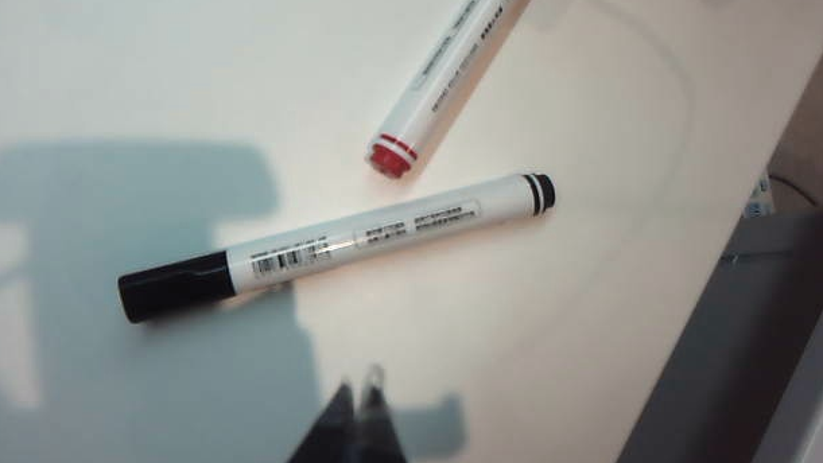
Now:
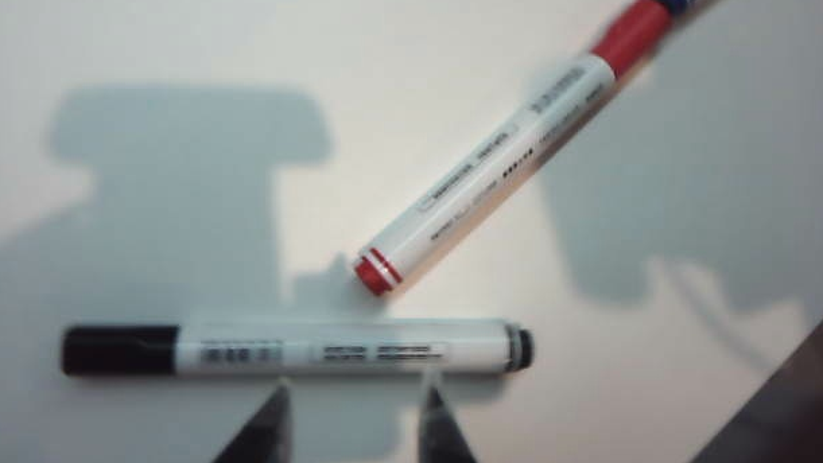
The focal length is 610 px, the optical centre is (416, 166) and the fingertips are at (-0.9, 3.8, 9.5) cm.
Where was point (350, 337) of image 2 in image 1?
[386, 217]
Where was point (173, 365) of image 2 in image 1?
[230, 284]
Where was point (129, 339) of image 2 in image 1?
[181, 272]
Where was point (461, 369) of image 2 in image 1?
[495, 219]
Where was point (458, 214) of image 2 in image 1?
[451, 82]
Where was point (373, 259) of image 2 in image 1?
[386, 142]
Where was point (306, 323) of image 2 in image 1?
[342, 217]
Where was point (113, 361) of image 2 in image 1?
[173, 293]
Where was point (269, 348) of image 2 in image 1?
[316, 245]
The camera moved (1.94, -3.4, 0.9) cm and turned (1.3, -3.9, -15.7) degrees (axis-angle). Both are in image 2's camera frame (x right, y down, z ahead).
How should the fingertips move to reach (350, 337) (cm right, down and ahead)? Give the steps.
Same point in image 1: (386, 217)
Lens distortion: small
Corrected for the turn = (386, 217) rotated by (-1.3, 3.9, 15.7) degrees = (412, 226)
Disparity in y = 226 - 337 = -111 px
Pixels from centre = 226 - 166 = 60 px
Depth = (focal length · move down - pixels from centre · move ahead) / disparity = (610 · (-3.4) - 60 · 0.9) / (-111) = (-2074 - 54) / (-111) = -2128 / (-111) = 19.2 cm
Right of the camera = (x - centre x) · depth / focal length = (350 - 416) · 19.2 / 610 = -2.1 cm
Down from the camera = (y - centre y) · depth / focal length = (337 - 166) · 19.2 / 610 = 5.4 cm
Offset = (right, down, depth) - fingertips = (-2.1, 5.4, 19.2) - (-0.9, 3.8, 9.5) = (-1.2, 1.6, 9.7) cm
Between the fingers? no
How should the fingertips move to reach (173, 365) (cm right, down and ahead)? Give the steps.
Same point in image 1: (230, 284)
Lens distortion: small
Corrected for the turn = (230, 284) rotated by (-1.3, 3.9, 15.7) degrees = (247, 247)
Disparity in y = 247 - 365 = -118 px
Pixels from centre = 247 - 166 = 81 px
Depth = (focal length · move down - pixels from centre · move ahead) / disparity = (610 · (-3.4) - 81 · 0.9) / (-118) = (-2074 - 72.9) / (-118) = -2146.9 / (-118) = 18.2 cm
Right of the camera = (x - centre x) · depth / focal length = (173 - 416) · 18.2 / 610 = -7.3 cm
Down from the camera = (y - centre y) · depth / focal length = (365 - 166) · 18.2 / 610 = 5.9 cm
Offset = (right, down, depth) - fingertips = (-7.3, 5.9, 18.2) - (-0.9, 3.8, 9.5) = (-6.4, 2.1, 8.7) cm
Between the fingers? no
